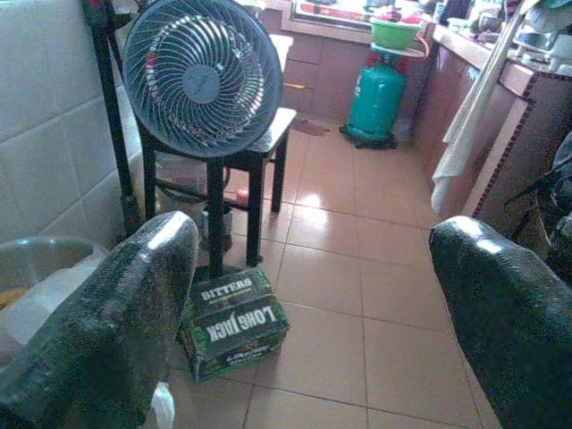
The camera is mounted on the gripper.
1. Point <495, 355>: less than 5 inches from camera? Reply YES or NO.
YES.
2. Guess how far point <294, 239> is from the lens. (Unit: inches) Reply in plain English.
Point <294, 239> sits about 50.3 inches away.
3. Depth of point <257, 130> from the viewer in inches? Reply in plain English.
Around 23.1 inches.
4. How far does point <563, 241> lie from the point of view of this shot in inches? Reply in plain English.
Estimated at 30.7 inches.
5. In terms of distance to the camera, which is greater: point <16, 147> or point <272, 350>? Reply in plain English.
Point <272, 350> is deeper.
